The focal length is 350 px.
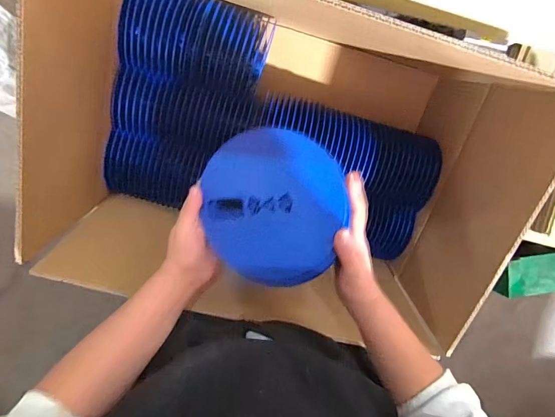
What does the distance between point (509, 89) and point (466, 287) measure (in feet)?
1.060

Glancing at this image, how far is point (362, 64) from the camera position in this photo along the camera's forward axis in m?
0.801

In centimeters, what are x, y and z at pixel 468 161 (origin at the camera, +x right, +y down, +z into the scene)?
(34.0, -8.5, 62.8)

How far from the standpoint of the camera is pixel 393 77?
796mm

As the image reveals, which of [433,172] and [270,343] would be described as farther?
[433,172]

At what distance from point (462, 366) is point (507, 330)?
1.111 ft

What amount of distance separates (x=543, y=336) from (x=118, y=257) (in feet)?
6.102

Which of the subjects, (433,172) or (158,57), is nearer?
(158,57)

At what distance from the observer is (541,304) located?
155.6cm

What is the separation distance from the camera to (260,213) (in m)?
0.418

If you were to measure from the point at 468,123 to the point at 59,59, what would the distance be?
25.83 inches

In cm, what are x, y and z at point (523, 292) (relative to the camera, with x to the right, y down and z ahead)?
(71.8, 24.7, 102.8)

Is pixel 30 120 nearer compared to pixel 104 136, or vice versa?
pixel 30 120

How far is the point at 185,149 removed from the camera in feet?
2.165

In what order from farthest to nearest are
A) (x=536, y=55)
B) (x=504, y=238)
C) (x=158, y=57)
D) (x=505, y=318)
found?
(x=505, y=318) → (x=536, y=55) → (x=158, y=57) → (x=504, y=238)

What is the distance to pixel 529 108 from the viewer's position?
20.36 inches

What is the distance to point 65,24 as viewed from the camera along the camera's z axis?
0.437 metres

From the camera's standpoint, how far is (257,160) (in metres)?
0.413

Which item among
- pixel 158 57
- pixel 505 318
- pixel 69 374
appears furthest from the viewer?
pixel 505 318

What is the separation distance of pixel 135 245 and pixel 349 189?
49.3cm

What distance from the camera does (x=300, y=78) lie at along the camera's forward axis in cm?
77.7

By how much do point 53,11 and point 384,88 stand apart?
65.1 centimetres

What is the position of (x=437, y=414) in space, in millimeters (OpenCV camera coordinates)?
(164, 211, 360)
